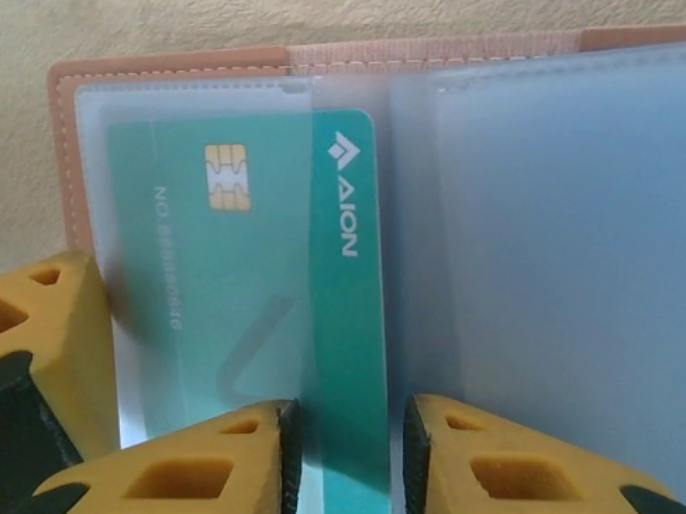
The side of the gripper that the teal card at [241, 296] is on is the left.
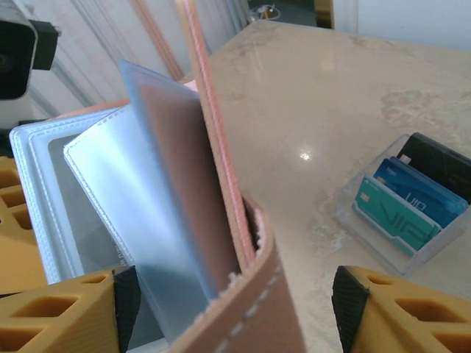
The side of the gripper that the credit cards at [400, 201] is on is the right.
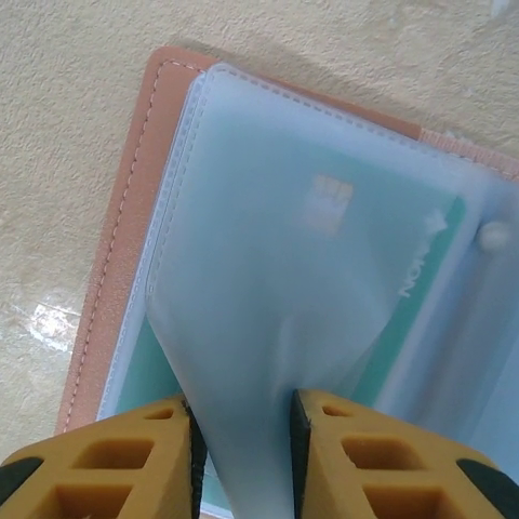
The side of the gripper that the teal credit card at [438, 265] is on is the right.
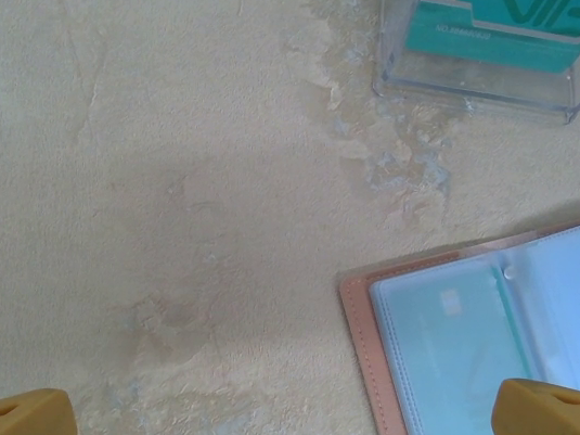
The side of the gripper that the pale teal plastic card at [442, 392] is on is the right.
